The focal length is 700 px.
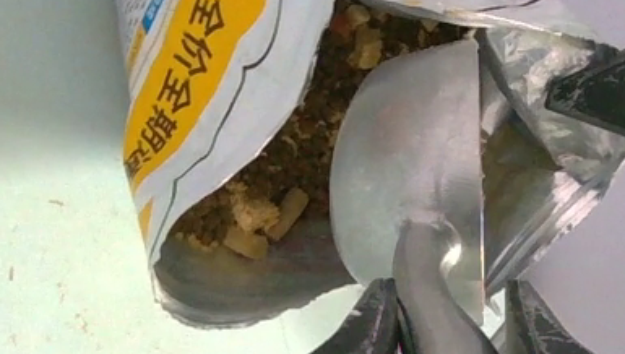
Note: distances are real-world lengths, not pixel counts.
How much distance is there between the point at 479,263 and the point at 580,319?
750mm

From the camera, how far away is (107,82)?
0.371 metres

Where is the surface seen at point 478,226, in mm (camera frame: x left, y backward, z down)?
(-39, -159, 12)

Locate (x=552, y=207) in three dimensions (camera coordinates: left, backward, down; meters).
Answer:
(-0.107, -0.299, 0.013)

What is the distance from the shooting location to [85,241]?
341mm

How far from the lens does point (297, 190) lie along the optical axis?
13.94 inches

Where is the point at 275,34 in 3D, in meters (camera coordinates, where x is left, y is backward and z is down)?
(0.012, -0.259, -0.050)

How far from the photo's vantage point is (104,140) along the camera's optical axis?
362mm

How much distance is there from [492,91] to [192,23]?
13.0cm

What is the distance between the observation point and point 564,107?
0.984 feet

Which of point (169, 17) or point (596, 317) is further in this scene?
point (596, 317)

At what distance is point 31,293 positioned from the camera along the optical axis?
31.5cm

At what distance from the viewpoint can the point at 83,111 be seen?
1.165 ft

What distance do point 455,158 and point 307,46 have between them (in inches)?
3.75

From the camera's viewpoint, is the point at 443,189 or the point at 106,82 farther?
the point at 106,82

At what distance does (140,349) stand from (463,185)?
23.5 centimetres

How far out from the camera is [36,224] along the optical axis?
0.324m

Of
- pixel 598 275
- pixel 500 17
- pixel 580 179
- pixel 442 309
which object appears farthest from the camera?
pixel 598 275

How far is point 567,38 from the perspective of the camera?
28.8 cm

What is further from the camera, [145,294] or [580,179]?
[145,294]

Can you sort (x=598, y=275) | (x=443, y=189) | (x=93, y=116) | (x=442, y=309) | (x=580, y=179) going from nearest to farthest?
(x=442, y=309) < (x=443, y=189) < (x=580, y=179) < (x=93, y=116) < (x=598, y=275)

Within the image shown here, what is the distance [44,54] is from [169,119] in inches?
3.16

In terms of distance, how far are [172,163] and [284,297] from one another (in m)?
0.074
